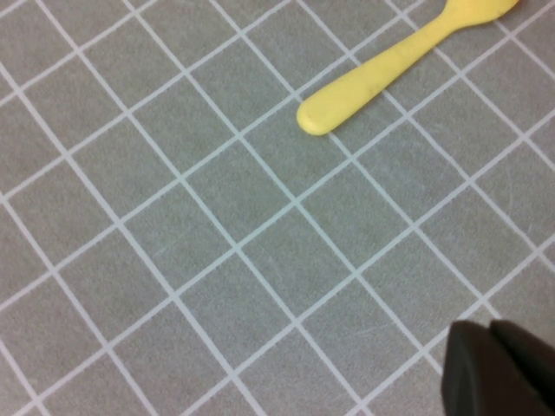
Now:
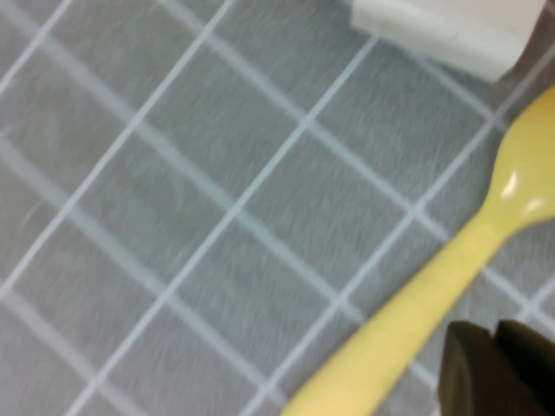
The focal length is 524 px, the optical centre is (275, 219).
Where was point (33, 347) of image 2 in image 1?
[147, 49]
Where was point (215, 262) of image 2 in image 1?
[276, 21]
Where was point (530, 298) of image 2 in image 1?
[460, 69]
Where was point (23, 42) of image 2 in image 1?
out of view
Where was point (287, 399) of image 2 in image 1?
[306, 102]
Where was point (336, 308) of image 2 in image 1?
[346, 58]
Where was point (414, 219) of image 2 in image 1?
[401, 19]
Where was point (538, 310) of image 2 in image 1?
[465, 76]
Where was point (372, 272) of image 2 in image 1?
[371, 42]
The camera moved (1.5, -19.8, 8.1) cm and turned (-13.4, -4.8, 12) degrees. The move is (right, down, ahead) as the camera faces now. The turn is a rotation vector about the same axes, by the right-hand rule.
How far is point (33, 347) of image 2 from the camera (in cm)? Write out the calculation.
Same point in image 1: (147, 49)
Lens distortion: small
With the camera's turn undone = (147, 49) rotated by (13.4, 4.8, -12) degrees = (133, -64)
Parallax in y = -64 - 347 = -411 px
Pixels from centre = -64 - 219 = -283 px
Depth = (focal length * move down - pixels from centre * move ahead) / parallax = (524 * (-19.8) - (-283) * 8.1) / (-411) = (-10375.2 - (-2292.3)) / (-411) = -8082.9 / (-411) = 19.7 cm
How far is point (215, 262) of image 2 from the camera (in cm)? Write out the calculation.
Same point in image 1: (276, 21)
Lens distortion: small
With the camera's turn undone = (276, 21) rotated by (13.4, 4.8, -12) degrees = (262, -135)
Parallax in y = -135 - 262 = -397 px
Pixels from centre = -135 - 219 = -354 px
Depth = (focal length * move down - pixels from centre * move ahead) / parallax = (524 * (-19.8) - (-354) * 8.1) / (-397) = (-10375.2 - (-2867.4)) / (-397) = -7507.8 / (-397) = 18.9 cm
